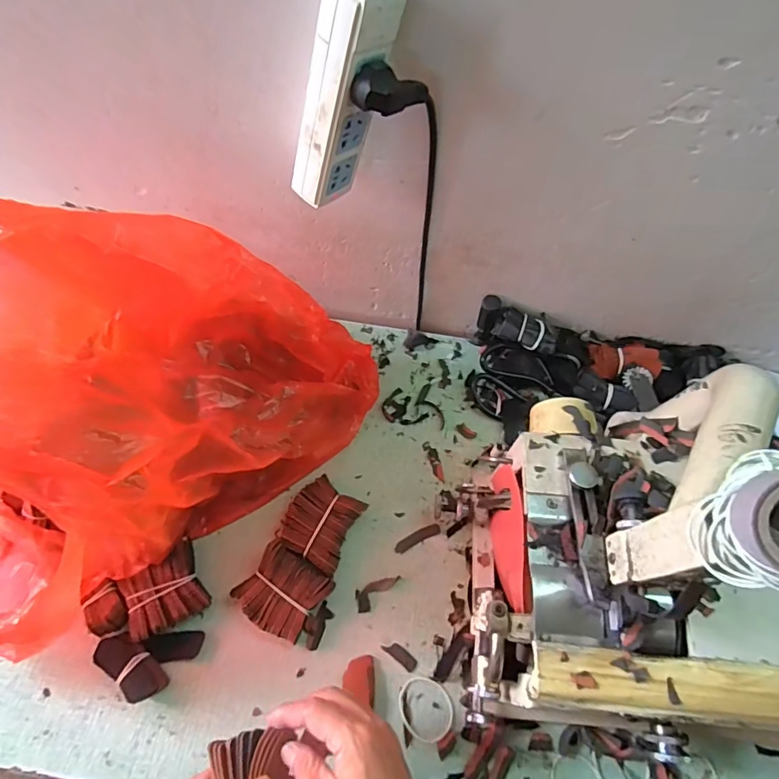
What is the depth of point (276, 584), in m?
0.459
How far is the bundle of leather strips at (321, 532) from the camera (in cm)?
52.7
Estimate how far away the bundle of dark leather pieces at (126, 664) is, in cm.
45.3
